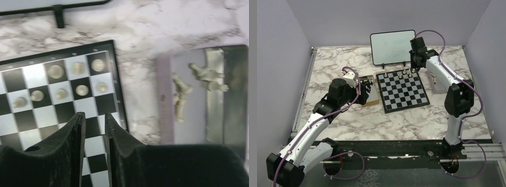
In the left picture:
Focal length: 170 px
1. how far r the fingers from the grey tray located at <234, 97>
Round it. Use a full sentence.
Distance from the claw tips to the grey tray located at <234, 97> is estimated at 25 cm.
